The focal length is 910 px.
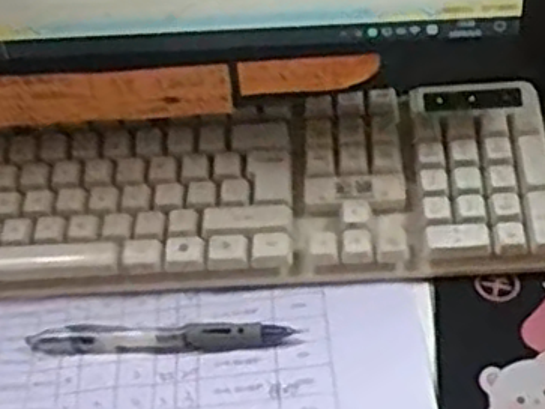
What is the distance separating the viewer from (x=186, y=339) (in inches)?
18.50

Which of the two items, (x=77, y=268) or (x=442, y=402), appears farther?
(x=77, y=268)

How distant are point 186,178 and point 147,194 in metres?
0.024

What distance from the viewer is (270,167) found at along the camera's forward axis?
519 mm

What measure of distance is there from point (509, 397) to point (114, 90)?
0.262m

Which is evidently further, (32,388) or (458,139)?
(458,139)

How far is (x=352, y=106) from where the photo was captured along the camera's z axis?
1.748 feet

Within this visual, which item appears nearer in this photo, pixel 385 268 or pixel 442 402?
pixel 442 402

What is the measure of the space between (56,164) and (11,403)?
0.145m

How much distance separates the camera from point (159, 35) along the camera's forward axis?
19.07 inches

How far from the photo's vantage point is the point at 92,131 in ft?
1.754

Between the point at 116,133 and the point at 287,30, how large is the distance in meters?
0.122

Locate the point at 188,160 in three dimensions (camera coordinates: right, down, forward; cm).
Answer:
(-4.9, -2.6, 52.6)

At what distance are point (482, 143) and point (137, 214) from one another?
19.9 cm

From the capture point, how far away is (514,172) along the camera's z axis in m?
0.499

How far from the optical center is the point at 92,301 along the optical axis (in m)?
0.499

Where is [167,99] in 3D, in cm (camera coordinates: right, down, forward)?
(-5.8, -5.7, 50.3)

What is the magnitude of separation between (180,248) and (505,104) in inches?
8.18

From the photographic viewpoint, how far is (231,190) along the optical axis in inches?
20.22

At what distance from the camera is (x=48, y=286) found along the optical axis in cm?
50.0

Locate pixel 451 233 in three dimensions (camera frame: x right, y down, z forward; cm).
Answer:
(9.6, 1.6, 48.3)
